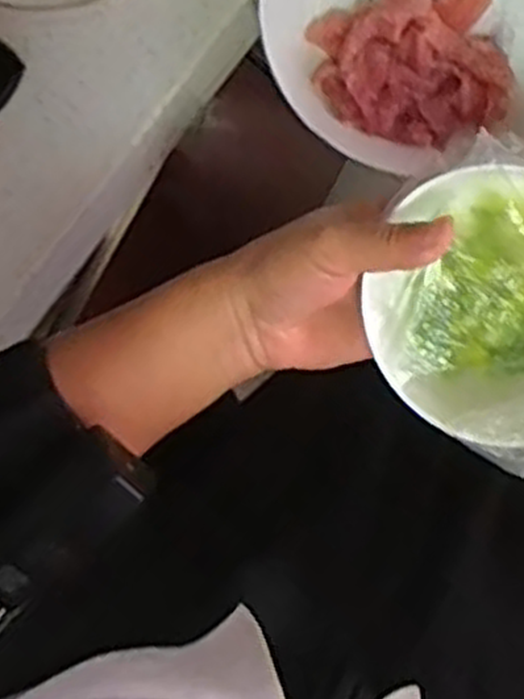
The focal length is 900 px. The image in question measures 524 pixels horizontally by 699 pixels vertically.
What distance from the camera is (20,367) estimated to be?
384mm

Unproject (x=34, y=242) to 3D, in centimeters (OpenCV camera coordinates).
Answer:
(-12.9, -6.4, 54.1)

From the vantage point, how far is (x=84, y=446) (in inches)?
13.82

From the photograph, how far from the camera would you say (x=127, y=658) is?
0.379 metres

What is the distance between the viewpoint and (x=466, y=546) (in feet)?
1.831

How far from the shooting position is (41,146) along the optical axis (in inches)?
21.52

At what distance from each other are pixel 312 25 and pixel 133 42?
0.113 m

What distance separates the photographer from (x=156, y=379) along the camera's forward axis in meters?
0.379

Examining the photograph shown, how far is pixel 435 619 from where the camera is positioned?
468 millimetres

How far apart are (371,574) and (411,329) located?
18.5 centimetres

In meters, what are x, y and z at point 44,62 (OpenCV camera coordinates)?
(-0.128, -0.171, 0.542)

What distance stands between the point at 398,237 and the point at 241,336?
0.084 meters

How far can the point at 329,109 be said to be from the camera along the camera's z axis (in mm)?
483

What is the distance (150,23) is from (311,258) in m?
0.254

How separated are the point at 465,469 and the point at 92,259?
0.300m

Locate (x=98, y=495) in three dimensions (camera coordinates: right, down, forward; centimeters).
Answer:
(-5.7, 5.1, 34.2)

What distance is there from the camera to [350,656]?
408 mm

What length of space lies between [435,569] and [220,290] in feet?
0.774
